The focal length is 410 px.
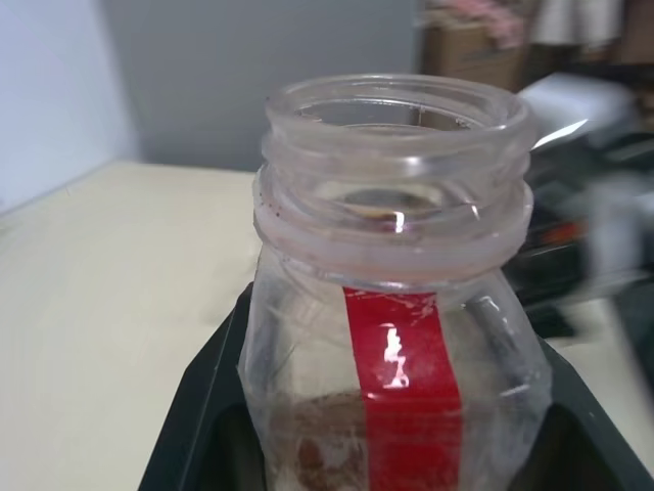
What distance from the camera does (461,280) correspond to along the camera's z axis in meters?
0.067

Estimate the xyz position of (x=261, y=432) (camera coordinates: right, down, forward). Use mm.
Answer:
(-10, 29, 64)

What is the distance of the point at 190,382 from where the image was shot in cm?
6.6

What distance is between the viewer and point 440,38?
928 millimetres

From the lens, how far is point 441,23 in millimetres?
920

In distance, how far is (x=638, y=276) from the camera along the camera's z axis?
22.0cm

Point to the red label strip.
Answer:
(404,394)

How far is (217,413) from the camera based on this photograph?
0.060 meters

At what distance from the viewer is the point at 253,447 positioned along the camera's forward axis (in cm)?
6.4

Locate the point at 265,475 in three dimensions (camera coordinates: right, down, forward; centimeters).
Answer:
(-1.0, 3.7, 6.5)

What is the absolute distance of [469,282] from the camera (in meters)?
0.065
